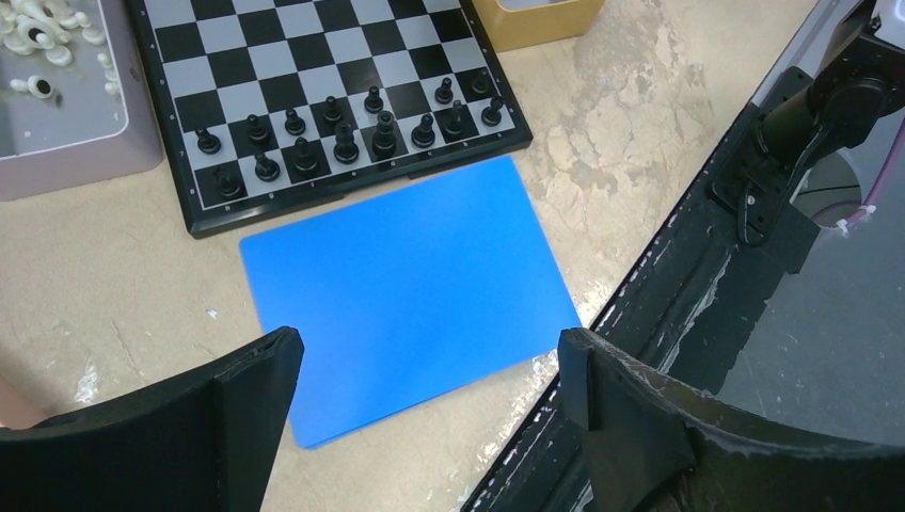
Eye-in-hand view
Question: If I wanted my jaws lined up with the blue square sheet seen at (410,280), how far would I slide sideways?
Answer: left 2.9 centimeters

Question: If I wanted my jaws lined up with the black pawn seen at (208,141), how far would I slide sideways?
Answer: left 17.8 centimeters

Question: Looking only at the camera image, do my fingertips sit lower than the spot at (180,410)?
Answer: no

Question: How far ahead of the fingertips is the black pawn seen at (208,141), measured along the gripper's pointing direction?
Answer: 21.1 centimeters

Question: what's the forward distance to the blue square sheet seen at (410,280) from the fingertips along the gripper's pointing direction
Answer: 14.3 centimeters

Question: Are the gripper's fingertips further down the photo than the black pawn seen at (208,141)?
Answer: yes

